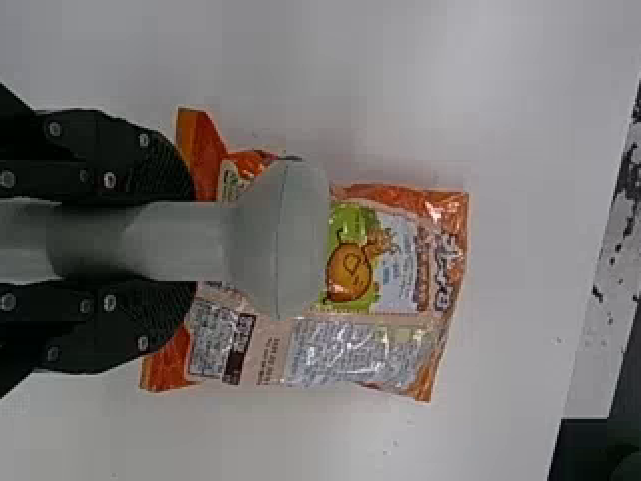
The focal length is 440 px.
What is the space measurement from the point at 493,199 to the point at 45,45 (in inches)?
13.88

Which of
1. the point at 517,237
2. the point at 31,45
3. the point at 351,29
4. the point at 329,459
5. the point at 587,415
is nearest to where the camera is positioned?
the point at 31,45

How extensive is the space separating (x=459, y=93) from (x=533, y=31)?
101 millimetres

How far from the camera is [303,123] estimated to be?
31.5 centimetres

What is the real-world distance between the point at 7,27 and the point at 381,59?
9.35 inches

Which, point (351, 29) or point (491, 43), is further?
point (491, 43)

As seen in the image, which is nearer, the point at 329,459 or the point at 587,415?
the point at 329,459

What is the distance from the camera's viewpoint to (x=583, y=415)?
1682 millimetres

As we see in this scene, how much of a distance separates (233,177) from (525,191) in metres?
0.290

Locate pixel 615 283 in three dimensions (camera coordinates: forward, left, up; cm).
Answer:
(163.8, -114.3, -16.7)

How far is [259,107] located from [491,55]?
0.697 ft

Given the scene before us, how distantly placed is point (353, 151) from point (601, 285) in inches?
65.40

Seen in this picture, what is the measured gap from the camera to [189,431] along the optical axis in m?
0.315

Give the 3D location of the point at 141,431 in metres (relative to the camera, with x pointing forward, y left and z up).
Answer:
(0.302, 0.123, -0.132)

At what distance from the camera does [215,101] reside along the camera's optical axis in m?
0.289

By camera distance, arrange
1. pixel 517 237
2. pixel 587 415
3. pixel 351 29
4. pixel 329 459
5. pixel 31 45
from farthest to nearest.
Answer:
pixel 587 415, pixel 517 237, pixel 329 459, pixel 351 29, pixel 31 45

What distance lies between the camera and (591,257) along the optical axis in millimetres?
452

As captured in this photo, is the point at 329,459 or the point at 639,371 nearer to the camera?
the point at 329,459

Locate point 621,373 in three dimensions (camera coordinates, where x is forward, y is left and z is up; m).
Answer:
(1.737, -1.238, -0.548)

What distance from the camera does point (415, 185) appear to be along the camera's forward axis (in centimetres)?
35.9

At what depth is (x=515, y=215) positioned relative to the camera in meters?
0.404

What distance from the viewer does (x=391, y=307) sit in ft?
0.943

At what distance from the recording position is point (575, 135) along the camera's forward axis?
418 mm
